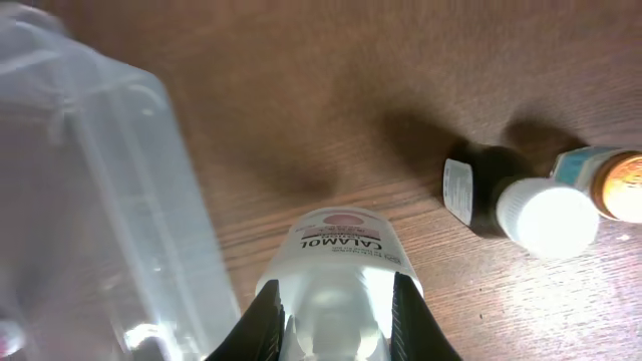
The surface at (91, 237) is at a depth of 27.9 centimetres.
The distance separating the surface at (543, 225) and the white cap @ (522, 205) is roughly 1.1 centimetres.
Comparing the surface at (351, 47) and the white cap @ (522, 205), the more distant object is the surface at (351, 47).
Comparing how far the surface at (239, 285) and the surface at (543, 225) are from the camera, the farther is the surface at (239, 285).
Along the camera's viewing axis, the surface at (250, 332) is 6.4 centimetres out.
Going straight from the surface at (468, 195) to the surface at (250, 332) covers 15.0 centimetres.
